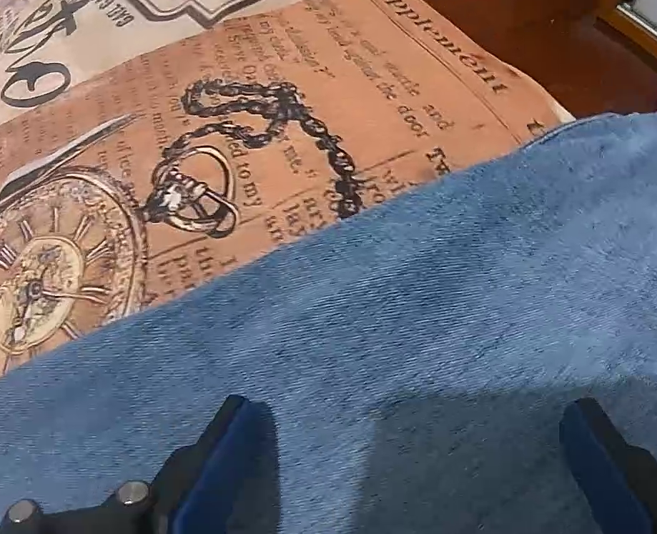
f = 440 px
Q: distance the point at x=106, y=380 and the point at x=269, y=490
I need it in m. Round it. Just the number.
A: 0.06
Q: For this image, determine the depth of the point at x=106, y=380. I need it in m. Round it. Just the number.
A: 0.12
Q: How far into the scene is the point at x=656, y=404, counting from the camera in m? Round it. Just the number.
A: 0.10
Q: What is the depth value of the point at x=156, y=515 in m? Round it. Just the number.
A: 0.07
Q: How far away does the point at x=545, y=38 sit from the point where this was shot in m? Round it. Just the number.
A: 0.91
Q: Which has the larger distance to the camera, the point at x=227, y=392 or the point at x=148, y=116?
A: point at x=148, y=116
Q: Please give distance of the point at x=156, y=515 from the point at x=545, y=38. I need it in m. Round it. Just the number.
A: 1.20
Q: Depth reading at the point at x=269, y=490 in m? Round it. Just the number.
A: 0.11
